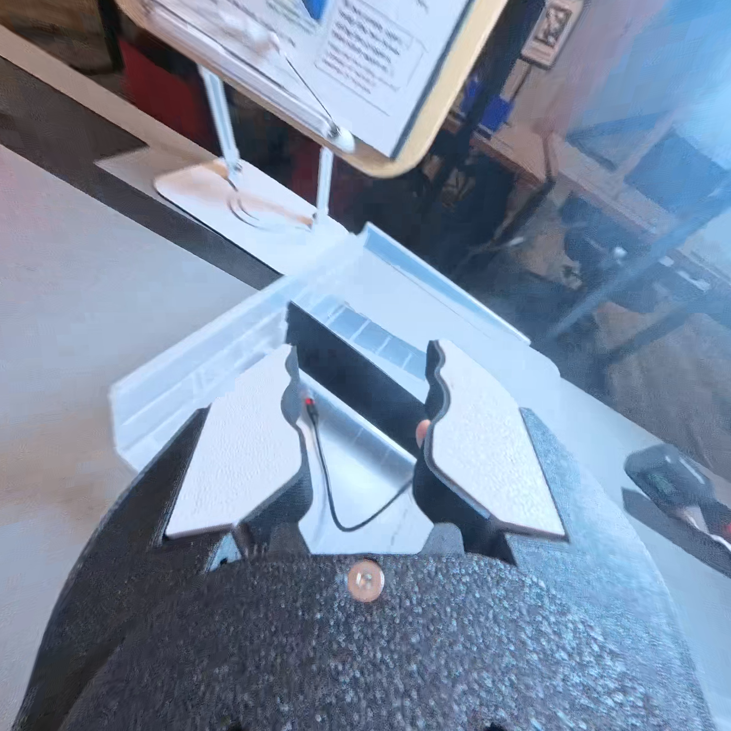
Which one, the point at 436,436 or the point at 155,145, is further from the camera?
the point at 155,145

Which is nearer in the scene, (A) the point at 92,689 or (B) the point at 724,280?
(A) the point at 92,689

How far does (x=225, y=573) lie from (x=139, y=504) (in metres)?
0.029

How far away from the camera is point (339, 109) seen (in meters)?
0.280

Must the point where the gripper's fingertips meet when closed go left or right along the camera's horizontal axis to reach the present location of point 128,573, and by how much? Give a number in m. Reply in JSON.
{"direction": "left", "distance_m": 0.041}

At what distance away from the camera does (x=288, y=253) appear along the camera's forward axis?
0.406 m

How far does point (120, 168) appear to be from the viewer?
0.380 meters

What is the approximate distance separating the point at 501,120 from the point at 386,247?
143.6 cm

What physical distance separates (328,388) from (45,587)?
22.4 centimetres

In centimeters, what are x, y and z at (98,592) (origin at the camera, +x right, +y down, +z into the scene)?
(-4.5, 3.8, 5.2)

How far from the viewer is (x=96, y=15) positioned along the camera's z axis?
2.050 metres

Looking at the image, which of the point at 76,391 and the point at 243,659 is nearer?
the point at 243,659

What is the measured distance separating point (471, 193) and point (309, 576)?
1981mm

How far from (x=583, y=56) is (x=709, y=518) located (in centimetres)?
244.0

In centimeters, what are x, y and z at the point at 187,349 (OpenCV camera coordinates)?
(-10.5, -1.0, 18.1)

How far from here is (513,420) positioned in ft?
0.284

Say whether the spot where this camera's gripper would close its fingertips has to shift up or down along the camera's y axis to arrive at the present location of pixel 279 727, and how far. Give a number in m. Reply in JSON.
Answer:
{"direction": "down", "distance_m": 0.051}

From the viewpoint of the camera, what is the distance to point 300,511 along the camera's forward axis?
0.247 ft

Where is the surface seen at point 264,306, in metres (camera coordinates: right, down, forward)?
(-0.075, -0.044, 0.228)

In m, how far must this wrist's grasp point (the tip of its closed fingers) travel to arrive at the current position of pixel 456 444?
0.075

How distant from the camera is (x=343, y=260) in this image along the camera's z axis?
316mm

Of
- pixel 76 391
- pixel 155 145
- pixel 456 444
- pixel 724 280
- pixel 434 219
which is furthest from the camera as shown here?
pixel 434 219

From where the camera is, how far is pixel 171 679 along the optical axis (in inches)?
1.57

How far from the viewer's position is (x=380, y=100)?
0.272 m

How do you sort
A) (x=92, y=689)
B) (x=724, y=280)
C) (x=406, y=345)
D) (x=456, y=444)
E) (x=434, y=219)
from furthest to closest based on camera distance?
(x=434, y=219)
(x=724, y=280)
(x=406, y=345)
(x=456, y=444)
(x=92, y=689)

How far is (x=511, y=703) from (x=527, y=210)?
1.878 meters

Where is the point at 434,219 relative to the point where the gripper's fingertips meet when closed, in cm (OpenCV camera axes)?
(44.8, -93.8, 184.4)
